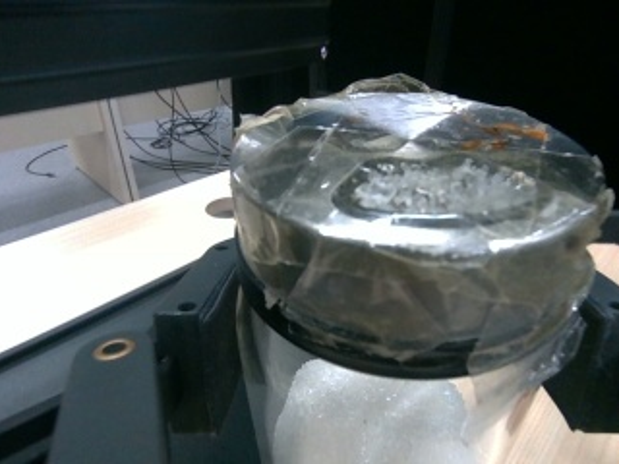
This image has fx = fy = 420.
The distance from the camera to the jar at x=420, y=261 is 5.1 cm.
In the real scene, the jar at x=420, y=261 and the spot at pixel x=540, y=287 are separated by 2.0 cm, point to point.
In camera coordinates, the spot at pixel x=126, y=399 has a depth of 5.9 cm.
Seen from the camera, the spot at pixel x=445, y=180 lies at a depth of 6.2 cm.
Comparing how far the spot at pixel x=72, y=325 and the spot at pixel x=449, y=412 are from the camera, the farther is the spot at pixel x=72, y=325.
